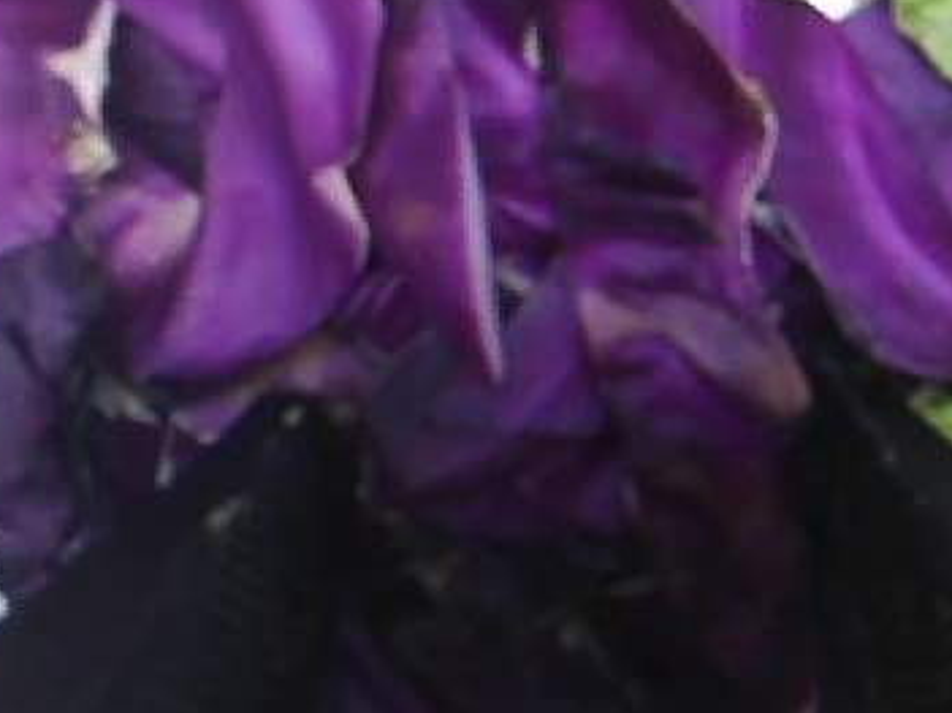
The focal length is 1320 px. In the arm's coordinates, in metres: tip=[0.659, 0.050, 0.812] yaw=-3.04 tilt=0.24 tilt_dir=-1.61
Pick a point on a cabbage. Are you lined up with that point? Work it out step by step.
Cabbage: at (484, 269)
Spot straight below the gripper: (581, 488)
Gap right in the image ~ -0.008 m
Gap up in the image ~ 0.022 m
Image right, in the arm's axes = (cos(yaw), sin(yaw)) = (cos(-3.04), sin(-3.04)) = (-0.995, -0.101)
Image up, in the arm's axes = (-sin(yaw), cos(yaw)) = (0.101, -0.995)
Move = gap right * image right + gap up * image up = -0.008 * (-0.995, -0.101) + 0.022 * (0.101, -0.995) = (0.010, -0.021) m
Goal = tip + move = (0.659, 0.050) + (0.010, -0.021) = (0.669, 0.029) m
Length of the move = sqrt(0.010**2 + (-0.021)**2) = 0.023 m
Lined up (within 0.02 m)? 0.023 >= 0.02, so no
